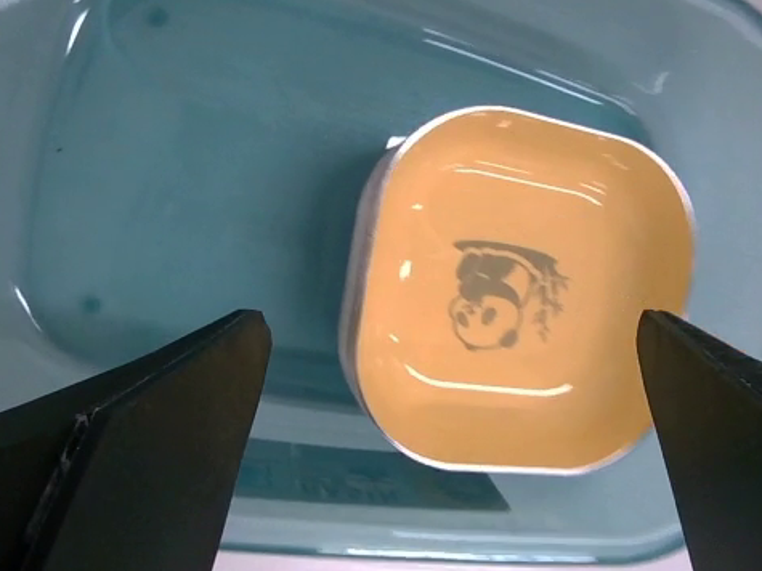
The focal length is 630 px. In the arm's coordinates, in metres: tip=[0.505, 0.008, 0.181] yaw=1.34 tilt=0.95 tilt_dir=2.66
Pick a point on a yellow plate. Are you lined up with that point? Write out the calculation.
Yellow plate: at (528, 231)
Where the gripper would land if it went straight down: (371, 302)
Error right in the image ≈ 0.071 m
Error up in the image ≈ 0.030 m
Image right, in the arm's axes = (cos(yaw), sin(yaw)) = (cos(1.34), sin(1.34)) = (0.229, 0.973)
Image up, in the arm's axes = (-sin(yaw), cos(yaw)) = (-0.973, 0.229)
Move = error right * image right + error up * image up = 0.071 * (0.229, 0.973) + 0.030 * (-0.973, 0.229) = (-0.013, 0.076) m
Target = tip + move = (0.505, 0.008) + (-0.013, 0.076) = (0.492, 0.084) m
Length of the move = sqrt((-0.013)^2 + 0.076^2) = 0.077 m
Lined up (within 0.02 m)? 0.077 >= 0.02, so no
